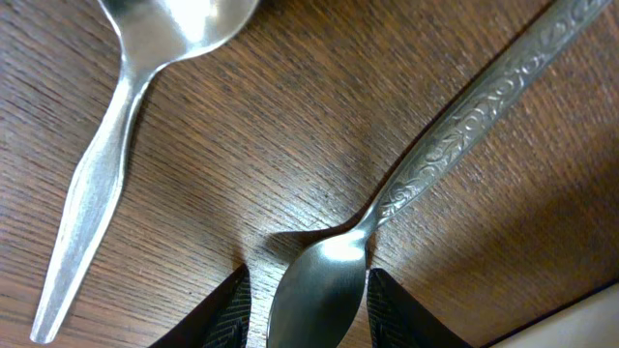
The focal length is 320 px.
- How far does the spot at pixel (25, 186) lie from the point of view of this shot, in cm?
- 7.2 cm
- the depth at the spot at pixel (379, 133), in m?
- 0.073 m
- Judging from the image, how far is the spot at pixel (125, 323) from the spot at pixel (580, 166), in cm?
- 14.6 cm
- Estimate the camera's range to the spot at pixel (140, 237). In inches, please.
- 3.3 in
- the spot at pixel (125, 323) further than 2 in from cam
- yes
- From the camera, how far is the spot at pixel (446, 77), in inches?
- 2.7 in
